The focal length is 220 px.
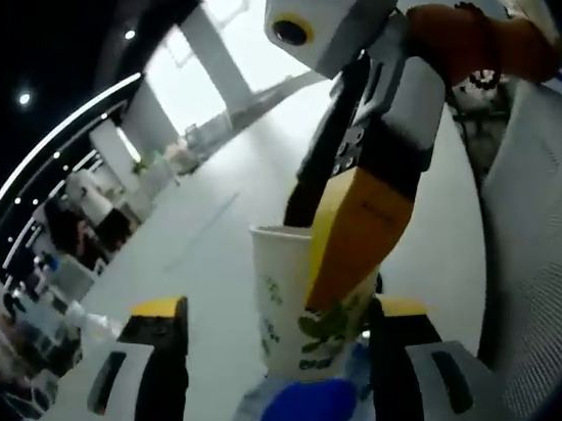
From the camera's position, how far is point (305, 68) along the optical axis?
204.9 cm

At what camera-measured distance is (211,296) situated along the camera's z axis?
332 mm

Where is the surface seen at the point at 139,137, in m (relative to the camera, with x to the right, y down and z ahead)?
(-4.012, -2.065, 4.955)

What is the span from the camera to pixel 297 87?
221.0 centimetres

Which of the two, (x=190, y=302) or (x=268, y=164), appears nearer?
(x=190, y=302)

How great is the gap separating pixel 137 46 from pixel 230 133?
2.765 meters

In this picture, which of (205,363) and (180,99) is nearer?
(205,363)

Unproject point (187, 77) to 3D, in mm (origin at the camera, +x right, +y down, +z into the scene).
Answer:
(-1538, -2204, 2853)

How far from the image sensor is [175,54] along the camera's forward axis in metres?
2.578

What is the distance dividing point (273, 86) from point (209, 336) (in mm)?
2694

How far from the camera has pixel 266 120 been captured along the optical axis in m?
1.310

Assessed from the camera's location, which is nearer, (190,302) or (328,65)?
(328,65)

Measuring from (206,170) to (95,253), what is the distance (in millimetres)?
1849

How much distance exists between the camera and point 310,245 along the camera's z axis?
74mm

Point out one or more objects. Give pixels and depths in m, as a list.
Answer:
- paper cup (298,310): 0.077 m

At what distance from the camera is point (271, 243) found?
0.083 meters

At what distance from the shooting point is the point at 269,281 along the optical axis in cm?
8.4

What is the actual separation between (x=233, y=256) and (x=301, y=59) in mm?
344
